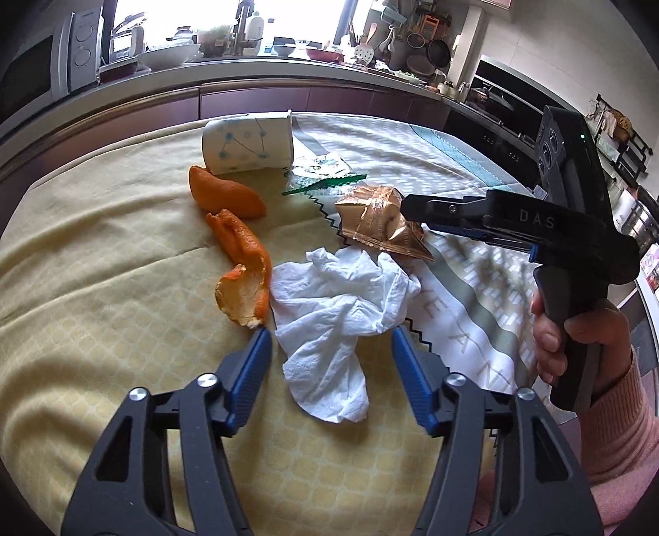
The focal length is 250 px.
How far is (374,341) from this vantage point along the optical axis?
0.447 ft

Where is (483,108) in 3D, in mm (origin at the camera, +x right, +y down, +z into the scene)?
(912, -960, 1108)

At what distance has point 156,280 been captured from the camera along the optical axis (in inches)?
4.96

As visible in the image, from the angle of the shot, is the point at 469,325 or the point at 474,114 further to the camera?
the point at 474,114

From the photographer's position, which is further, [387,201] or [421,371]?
[387,201]

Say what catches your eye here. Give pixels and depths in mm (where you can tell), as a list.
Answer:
- kitchen counter (288,70): 525 mm
- clear green-printed wrapper (325,175)
- yellow cloth (103,289)
- crumpled white tissue (342,305): 122 mm
- paper cup (247,142): 177 mm

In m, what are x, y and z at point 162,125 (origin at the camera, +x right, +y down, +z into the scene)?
(-0.373, -0.310, 0.396)

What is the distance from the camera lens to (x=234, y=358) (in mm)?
89

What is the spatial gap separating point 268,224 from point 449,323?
14.5 cm

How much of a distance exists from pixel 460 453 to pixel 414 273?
5.67 inches

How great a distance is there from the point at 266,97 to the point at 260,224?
1.853 feet

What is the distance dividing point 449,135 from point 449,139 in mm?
48

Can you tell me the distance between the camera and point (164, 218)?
15.9cm

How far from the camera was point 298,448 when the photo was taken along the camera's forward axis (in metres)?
0.09

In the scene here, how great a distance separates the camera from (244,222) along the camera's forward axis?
175 mm

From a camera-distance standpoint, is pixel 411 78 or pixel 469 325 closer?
pixel 469 325

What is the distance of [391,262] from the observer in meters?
0.14

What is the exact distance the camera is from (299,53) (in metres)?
0.89
